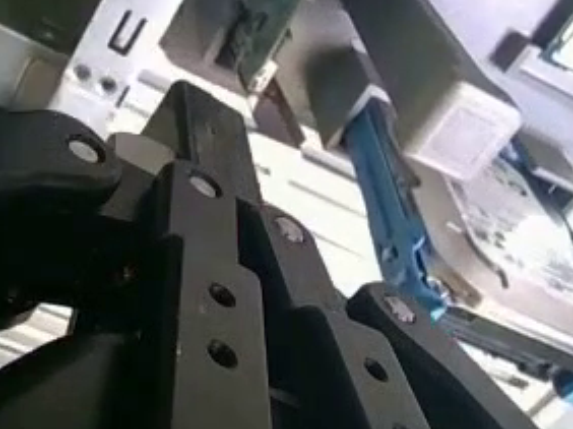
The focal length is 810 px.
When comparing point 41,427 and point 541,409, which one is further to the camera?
point 541,409

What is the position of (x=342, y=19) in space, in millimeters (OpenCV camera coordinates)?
(25, -90, 370)

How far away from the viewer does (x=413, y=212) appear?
0.303 m

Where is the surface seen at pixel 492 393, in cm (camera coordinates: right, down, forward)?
(2.6, 2.3, 11.0)

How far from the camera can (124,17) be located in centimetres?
18.6

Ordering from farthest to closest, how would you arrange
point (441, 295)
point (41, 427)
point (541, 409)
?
point (541, 409) → point (441, 295) → point (41, 427)

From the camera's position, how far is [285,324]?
106 millimetres

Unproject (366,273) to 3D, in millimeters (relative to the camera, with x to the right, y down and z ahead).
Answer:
(44, 33, 472)

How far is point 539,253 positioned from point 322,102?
0.116 m

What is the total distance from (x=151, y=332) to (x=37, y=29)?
146 mm

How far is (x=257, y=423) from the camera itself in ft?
0.250

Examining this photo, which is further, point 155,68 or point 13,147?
point 155,68

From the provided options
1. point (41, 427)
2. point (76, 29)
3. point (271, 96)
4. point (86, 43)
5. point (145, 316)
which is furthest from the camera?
point (271, 96)

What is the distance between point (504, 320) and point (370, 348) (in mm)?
197

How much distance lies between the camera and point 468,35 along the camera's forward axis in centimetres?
38.1

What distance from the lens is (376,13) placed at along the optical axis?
32.8 centimetres

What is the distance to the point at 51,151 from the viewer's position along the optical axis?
10.4cm

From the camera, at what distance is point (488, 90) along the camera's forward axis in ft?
0.812

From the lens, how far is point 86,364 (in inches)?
3.23

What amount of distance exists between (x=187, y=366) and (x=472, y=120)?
187mm

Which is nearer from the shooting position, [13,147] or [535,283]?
[13,147]

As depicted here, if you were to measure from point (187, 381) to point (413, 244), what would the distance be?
21.6cm
